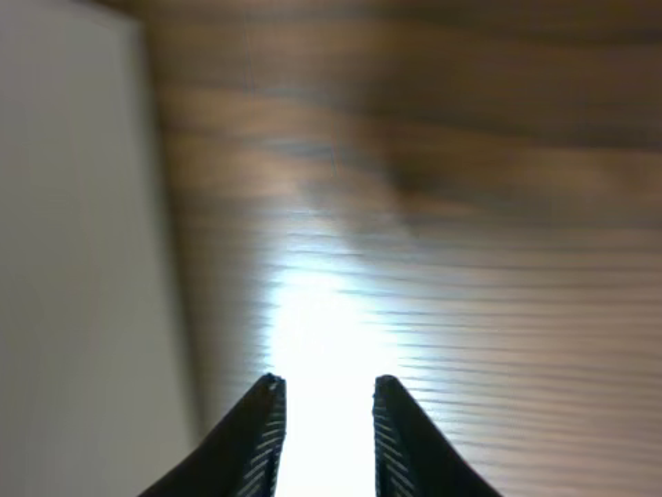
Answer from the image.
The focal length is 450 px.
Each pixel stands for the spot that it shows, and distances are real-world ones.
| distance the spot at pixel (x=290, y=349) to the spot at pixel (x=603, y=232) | 100 millimetres |
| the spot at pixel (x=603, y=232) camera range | 125 millimetres |
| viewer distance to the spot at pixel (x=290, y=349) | 147 millimetres |
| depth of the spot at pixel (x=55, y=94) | 132 millimetres |
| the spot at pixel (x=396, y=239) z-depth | 133 millimetres |
